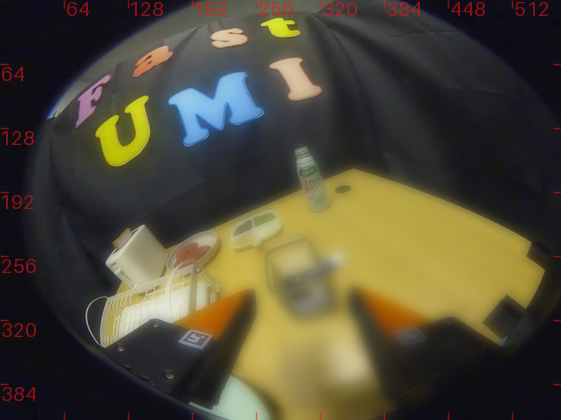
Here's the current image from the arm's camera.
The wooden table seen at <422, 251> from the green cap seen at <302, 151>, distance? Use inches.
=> 14.0 inches
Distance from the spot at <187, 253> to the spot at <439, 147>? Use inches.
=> 37.1 inches
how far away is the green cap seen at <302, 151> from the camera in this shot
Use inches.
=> 17.2 inches
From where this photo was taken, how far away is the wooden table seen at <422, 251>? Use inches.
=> 9.5 inches
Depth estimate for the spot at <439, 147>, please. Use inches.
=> 18.7 inches
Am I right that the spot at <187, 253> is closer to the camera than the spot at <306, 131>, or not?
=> Yes
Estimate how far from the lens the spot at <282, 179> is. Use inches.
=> 30.6 inches
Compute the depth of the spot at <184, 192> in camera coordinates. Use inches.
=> 27.5 inches
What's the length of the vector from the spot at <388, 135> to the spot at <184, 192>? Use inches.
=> 34.4 inches
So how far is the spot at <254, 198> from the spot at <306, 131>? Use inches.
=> 15.0 inches
